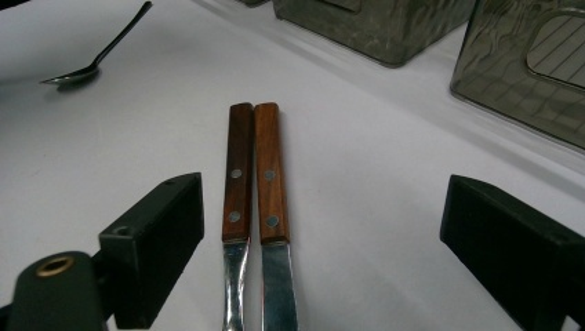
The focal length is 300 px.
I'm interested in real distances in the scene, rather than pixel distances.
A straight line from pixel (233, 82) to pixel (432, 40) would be 0.16 metres long.
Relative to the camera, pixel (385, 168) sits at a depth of 0.16 metres.
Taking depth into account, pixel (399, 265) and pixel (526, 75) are 0.12 metres apart.
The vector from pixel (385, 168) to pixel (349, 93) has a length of 0.07 metres.
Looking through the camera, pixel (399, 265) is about 0.13 metres away.
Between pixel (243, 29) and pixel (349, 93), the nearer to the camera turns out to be pixel (349, 93).
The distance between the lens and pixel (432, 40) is 0.23 metres.
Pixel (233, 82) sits 0.23 metres from the camera.
